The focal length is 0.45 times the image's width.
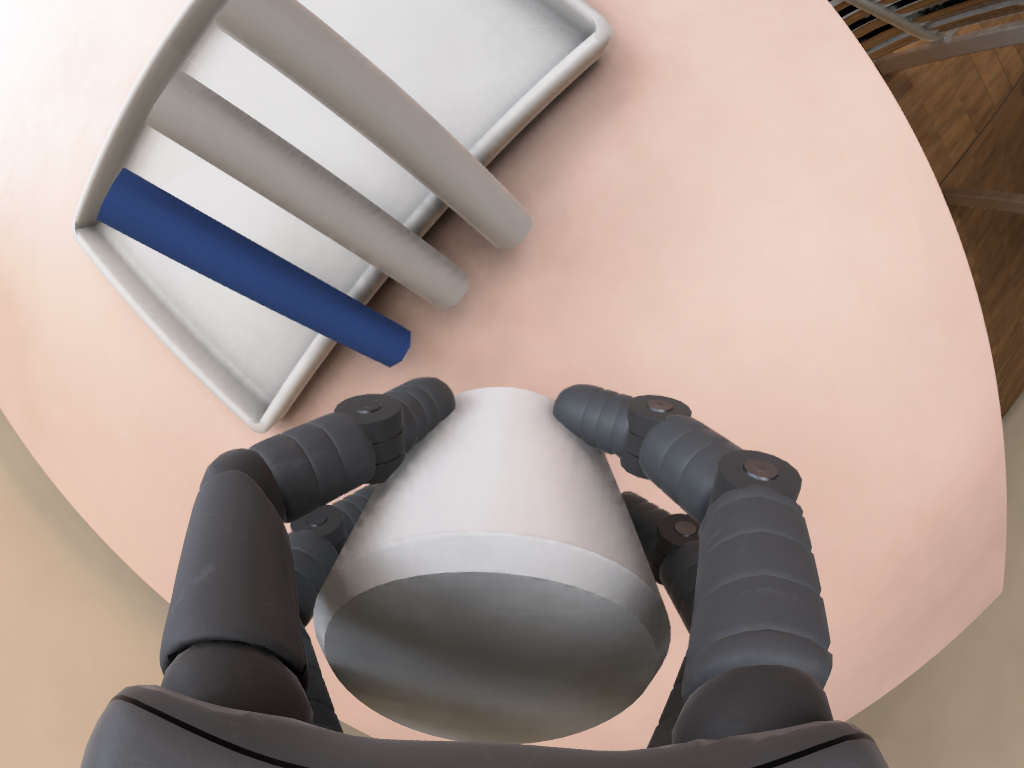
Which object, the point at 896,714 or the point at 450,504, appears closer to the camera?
the point at 450,504

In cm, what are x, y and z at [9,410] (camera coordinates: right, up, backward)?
(-57.3, -3.0, -29.2)

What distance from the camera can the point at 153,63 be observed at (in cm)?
16.6

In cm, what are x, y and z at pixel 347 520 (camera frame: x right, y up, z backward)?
(-4.7, -3.9, -12.2)

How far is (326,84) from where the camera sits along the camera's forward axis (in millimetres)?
116

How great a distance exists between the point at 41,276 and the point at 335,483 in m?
0.422

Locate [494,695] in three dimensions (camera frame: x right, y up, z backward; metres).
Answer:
(-0.004, -0.065, -0.081)

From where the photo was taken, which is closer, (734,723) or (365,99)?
(734,723)

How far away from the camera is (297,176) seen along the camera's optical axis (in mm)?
134

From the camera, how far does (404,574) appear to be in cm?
6.7

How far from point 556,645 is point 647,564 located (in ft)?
0.083

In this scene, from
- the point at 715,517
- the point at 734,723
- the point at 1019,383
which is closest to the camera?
the point at 734,723

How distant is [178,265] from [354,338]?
0.532ft

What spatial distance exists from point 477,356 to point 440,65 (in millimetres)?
163

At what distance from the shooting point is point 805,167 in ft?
0.689

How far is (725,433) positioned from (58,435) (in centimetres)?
59.6

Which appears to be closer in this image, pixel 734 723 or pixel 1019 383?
pixel 734 723

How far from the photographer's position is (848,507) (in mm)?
294

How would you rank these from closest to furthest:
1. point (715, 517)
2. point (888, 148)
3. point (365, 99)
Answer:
point (715, 517) < point (365, 99) < point (888, 148)

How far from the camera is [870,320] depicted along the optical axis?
9.47 inches

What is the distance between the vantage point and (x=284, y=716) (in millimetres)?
35

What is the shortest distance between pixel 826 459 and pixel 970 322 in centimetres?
18.0

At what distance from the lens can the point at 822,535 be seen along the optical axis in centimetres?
30.4
